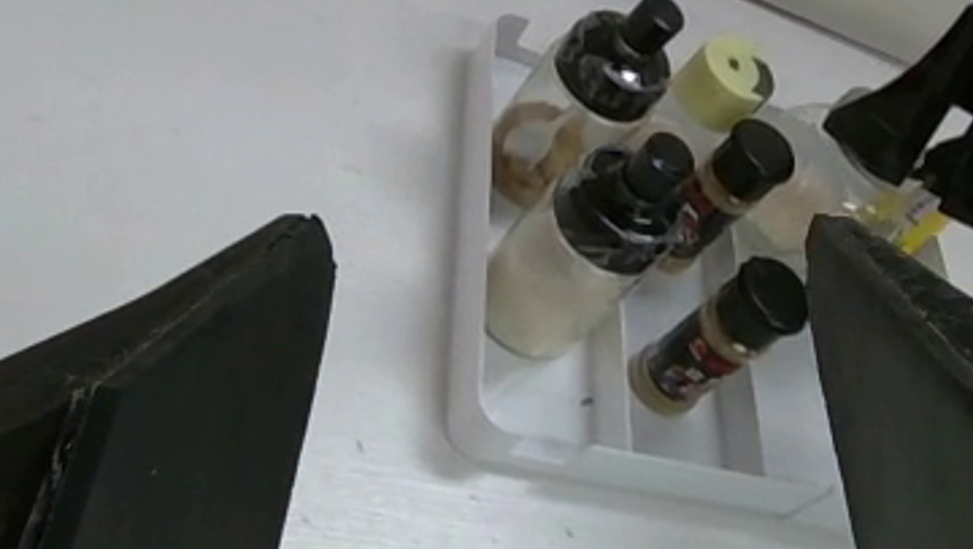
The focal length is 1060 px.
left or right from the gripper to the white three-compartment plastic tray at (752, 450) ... Right
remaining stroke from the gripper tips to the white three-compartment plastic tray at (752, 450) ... 130 millimetres
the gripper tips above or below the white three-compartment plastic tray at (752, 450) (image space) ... Above
